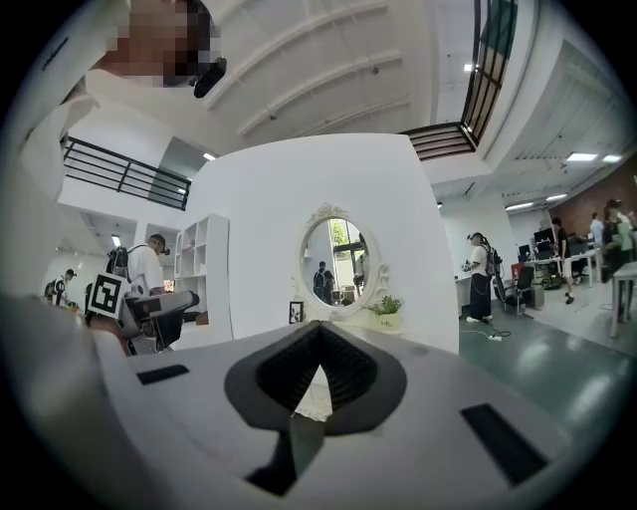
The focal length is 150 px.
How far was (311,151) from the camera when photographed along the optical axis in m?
1.181

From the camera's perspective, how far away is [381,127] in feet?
11.720

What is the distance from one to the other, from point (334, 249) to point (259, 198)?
0.960 metres

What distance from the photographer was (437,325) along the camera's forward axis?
2.114 ft

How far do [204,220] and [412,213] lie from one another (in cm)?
193.5

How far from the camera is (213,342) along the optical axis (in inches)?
44.63

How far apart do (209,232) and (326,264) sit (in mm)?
1284

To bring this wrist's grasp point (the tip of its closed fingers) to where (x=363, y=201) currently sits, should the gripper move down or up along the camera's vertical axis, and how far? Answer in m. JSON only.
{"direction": "up", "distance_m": 0.368}

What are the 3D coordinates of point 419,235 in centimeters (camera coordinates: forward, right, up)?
(75.7, 55.5, 8.5)

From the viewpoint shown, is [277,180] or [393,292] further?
[277,180]

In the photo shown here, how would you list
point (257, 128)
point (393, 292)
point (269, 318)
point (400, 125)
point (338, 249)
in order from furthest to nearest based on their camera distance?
1. point (257, 128)
2. point (400, 125)
3. point (269, 318)
4. point (338, 249)
5. point (393, 292)

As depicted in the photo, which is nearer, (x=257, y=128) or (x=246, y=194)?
(x=246, y=194)

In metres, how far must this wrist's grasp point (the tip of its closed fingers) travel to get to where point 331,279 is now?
0.872

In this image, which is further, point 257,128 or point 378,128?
point 257,128

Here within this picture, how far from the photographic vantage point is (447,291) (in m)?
0.653

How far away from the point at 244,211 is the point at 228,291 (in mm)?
877

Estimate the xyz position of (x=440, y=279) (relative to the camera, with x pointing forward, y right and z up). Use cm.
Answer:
(67.8, 64.4, -15.5)

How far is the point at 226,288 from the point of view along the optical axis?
4.696 ft

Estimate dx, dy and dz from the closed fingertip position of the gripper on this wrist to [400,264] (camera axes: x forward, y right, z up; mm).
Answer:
(678, 454, -24)

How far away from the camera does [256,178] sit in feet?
4.849

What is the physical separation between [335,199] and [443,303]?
91.5cm

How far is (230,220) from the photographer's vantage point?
5.188 ft

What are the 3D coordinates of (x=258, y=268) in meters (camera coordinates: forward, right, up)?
(1.260, -0.552, -0.156)

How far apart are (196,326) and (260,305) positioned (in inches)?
28.95

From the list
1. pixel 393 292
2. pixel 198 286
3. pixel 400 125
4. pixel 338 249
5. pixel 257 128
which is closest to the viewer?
pixel 393 292

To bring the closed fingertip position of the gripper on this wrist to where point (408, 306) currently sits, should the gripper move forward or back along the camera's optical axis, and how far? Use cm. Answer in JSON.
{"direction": "forward", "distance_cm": 62.6}

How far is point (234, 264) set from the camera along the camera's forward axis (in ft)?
4.700
